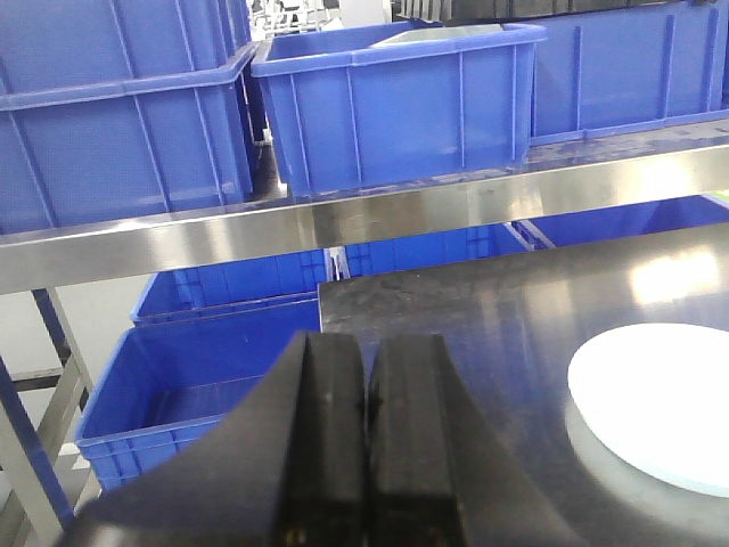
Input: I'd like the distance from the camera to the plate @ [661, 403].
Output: 439mm
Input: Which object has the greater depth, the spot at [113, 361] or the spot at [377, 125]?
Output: The spot at [113, 361]
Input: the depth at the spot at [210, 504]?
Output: 61mm
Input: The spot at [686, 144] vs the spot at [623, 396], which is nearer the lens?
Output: The spot at [623, 396]
